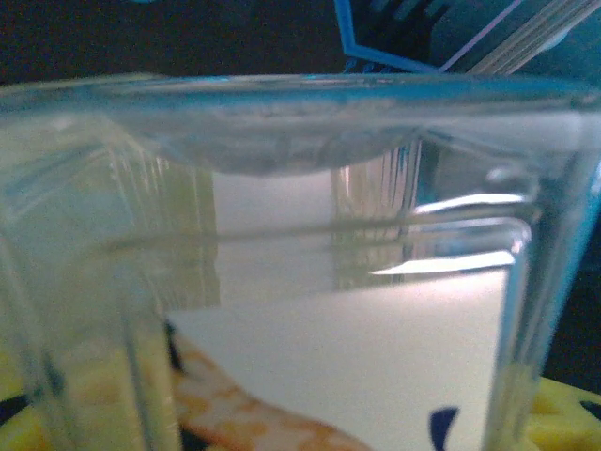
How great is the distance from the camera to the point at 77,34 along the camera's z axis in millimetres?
371

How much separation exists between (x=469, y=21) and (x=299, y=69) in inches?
10.32

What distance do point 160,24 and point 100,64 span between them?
0.281 ft

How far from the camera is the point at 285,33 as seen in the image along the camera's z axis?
45.2cm

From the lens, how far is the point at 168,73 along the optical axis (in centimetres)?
45.4

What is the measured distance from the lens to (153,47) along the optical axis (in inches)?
16.25

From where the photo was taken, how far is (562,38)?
21.69 inches

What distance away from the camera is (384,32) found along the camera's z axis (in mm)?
503

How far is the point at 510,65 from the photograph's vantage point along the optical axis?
1.982ft

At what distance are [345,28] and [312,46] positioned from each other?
0.156 ft

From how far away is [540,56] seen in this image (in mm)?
579

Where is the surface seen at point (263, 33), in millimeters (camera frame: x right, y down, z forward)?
(-45, -233, 442)

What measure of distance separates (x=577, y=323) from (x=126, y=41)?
2.509ft

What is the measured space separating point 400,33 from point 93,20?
1.265 feet

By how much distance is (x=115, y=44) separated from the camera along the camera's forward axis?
1.294 feet

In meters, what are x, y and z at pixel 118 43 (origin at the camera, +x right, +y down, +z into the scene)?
(-0.199, -0.198, 0.396)

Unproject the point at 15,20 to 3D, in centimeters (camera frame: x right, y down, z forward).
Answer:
(-26.8, -19.3, 34.1)

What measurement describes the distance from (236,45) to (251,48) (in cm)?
2.1
